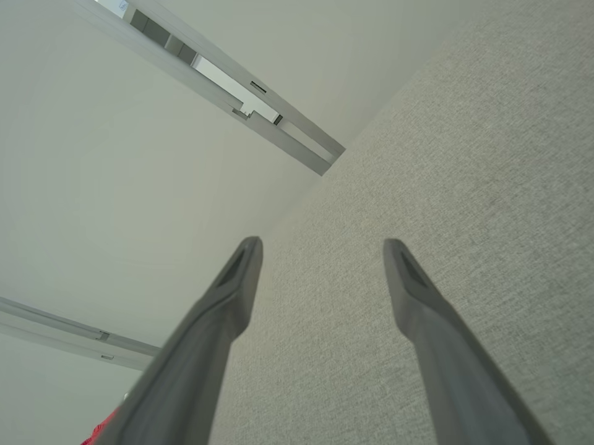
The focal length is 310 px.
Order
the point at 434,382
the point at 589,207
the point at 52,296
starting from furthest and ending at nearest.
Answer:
the point at 52,296
the point at 589,207
the point at 434,382

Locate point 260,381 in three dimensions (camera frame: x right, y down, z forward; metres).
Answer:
(-0.035, 0.155, 0.297)

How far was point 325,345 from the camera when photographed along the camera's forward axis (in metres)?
0.245

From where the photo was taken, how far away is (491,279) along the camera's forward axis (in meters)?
0.161

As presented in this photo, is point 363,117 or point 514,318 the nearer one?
point 514,318

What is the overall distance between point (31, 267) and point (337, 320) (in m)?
1.089

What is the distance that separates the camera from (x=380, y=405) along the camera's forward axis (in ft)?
0.598

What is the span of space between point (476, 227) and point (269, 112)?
0.586 metres

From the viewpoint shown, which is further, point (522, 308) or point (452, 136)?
point (452, 136)

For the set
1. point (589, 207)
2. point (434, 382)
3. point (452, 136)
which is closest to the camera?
point (434, 382)

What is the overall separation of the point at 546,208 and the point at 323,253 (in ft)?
0.633

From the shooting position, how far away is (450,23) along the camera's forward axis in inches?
22.43

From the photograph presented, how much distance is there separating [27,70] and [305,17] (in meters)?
0.573

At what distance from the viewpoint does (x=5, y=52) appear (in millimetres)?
598

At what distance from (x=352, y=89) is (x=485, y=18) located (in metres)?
0.371

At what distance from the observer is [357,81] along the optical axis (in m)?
0.635

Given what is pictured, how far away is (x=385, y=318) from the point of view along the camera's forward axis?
0.208 m

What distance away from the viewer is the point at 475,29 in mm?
297

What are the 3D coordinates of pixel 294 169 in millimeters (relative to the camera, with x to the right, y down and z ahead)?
(-4, -132, 763)

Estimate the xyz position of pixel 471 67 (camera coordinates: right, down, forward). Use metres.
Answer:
(0.159, -0.142, 0.267)

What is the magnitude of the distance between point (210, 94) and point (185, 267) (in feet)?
1.753

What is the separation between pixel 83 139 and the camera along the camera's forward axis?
0.707 metres

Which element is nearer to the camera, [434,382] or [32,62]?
[434,382]
